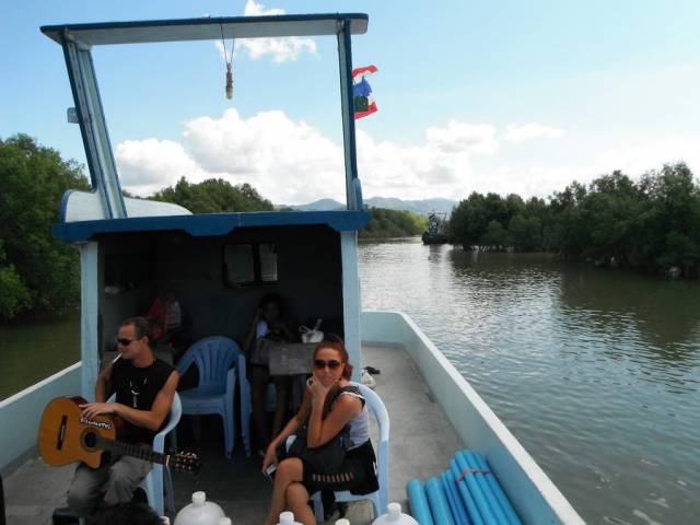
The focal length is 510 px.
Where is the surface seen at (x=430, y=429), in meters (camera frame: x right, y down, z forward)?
(0.74, 1.54, 4.74)

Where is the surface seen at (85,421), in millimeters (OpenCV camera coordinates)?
(-1464, 882, 2844)

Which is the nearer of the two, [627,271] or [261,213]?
[261,213]

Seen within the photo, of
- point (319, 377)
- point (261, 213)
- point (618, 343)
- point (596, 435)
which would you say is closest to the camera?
point (319, 377)

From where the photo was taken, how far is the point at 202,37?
4.52 meters

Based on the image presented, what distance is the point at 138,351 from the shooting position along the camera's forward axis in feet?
9.88

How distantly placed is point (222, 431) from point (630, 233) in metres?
41.6

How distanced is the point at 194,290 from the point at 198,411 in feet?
5.82

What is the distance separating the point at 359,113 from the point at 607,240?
141 feet

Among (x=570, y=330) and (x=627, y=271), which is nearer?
(x=570, y=330)

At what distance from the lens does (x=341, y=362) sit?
2768 mm

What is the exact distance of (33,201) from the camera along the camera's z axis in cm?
1934

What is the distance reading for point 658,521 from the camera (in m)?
6.51

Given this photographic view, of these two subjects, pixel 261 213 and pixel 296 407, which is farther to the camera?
pixel 296 407

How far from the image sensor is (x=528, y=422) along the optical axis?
31.9 ft

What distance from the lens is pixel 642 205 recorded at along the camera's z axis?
40.0 m

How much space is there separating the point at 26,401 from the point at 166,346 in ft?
4.40

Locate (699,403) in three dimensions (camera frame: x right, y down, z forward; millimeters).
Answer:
(7534, 3030, 11062)

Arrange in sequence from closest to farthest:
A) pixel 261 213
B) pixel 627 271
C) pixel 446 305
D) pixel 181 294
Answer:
pixel 261 213 < pixel 181 294 < pixel 446 305 < pixel 627 271

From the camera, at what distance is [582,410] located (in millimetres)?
10477

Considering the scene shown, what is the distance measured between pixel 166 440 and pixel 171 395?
1.39 meters

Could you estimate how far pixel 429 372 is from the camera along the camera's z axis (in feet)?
19.5

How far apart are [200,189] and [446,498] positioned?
50.6 m
